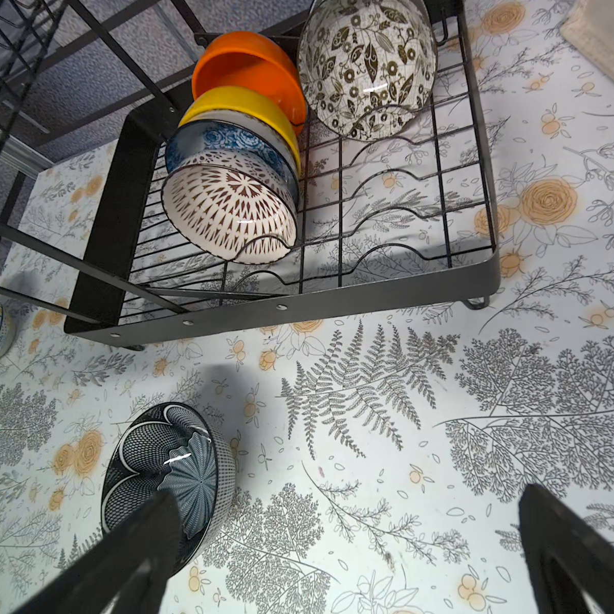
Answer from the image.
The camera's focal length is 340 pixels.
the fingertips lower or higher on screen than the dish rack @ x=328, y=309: Lower.
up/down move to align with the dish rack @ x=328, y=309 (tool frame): Down: 3.0 cm.
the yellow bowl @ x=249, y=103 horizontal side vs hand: Left.
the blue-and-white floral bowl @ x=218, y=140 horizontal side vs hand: Left.
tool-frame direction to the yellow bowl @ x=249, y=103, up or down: Up.
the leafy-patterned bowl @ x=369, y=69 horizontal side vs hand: Right.
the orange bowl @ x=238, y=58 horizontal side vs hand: Left.
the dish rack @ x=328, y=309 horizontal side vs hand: Left.
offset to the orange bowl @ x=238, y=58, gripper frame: Left: 10.5 cm, up: 14.1 cm, forward: 32.4 cm.
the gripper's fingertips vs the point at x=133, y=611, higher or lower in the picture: Higher.
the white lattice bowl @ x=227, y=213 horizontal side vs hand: Left.
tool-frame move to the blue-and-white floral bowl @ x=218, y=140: Left: 10.3 cm, up: 7.8 cm, forward: 23.2 cm.
